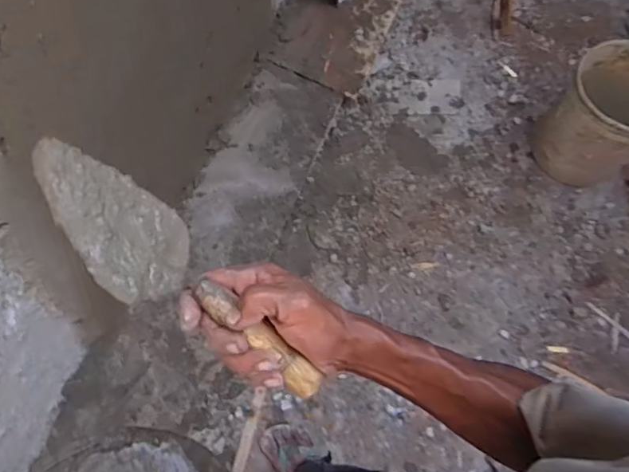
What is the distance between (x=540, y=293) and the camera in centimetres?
183.7

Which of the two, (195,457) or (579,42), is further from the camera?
(579,42)

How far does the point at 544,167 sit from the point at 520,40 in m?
0.56

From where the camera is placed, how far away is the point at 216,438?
4.843 feet

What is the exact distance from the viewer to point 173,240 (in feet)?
1.54

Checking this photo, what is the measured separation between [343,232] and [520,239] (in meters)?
0.59

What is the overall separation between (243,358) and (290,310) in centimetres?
6.4

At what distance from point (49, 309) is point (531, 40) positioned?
6.481ft

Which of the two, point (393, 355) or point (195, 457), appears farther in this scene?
point (195, 457)

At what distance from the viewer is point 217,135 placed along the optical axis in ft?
5.53

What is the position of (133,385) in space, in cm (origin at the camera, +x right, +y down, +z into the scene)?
(-48.0, 39.5, 143.5)

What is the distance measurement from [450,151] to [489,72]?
1.258 ft

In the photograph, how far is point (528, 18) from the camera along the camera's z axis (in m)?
2.35

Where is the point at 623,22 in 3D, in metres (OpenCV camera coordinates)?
(1.224, -0.854, 2.306)

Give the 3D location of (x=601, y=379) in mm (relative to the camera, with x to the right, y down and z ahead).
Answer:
(840, 422, 1753)

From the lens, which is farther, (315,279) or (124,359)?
(315,279)

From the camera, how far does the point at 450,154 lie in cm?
198.8

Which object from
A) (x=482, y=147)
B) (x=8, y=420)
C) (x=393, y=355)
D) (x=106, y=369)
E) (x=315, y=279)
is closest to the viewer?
(x=393, y=355)

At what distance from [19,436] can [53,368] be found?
6.38 inches

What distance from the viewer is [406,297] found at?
1.75 metres

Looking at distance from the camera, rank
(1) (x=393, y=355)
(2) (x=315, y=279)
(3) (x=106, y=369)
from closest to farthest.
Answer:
(1) (x=393, y=355), (3) (x=106, y=369), (2) (x=315, y=279)

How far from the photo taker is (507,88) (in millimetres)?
2113

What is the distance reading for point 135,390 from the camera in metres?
1.44
